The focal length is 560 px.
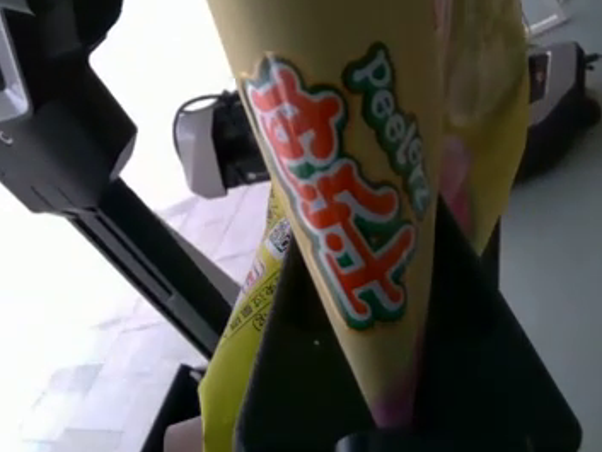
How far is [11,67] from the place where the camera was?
23.1 centimetres

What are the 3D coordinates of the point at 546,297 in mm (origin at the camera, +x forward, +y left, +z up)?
(1607, -715, -207)

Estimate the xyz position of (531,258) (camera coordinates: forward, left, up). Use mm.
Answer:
(1726, -722, -100)

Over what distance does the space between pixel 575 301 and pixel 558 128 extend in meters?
0.595

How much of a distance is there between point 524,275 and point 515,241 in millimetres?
148

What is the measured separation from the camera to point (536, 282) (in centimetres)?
165.6

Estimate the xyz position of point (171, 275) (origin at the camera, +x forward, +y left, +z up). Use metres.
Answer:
(0.368, 0.085, -0.032)

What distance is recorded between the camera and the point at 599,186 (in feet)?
5.694

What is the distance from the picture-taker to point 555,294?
1.594 meters

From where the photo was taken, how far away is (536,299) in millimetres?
1623

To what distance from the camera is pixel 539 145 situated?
1798mm

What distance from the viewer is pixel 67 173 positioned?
0.956 ft

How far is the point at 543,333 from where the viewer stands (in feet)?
5.045

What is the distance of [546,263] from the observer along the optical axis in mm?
1676
